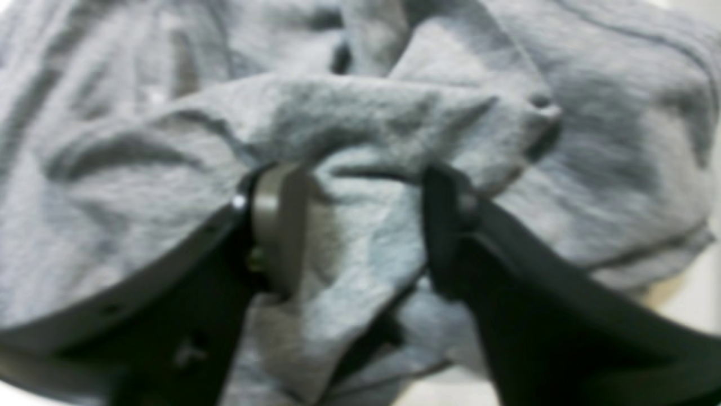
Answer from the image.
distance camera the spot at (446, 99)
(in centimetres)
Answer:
It's roughly 10 centimetres from the lens.
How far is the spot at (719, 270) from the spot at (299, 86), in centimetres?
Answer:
Roughly 21 centimetres in a straight line.
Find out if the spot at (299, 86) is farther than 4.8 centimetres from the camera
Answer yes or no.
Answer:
yes
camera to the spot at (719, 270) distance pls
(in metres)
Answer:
That's 0.14 metres.
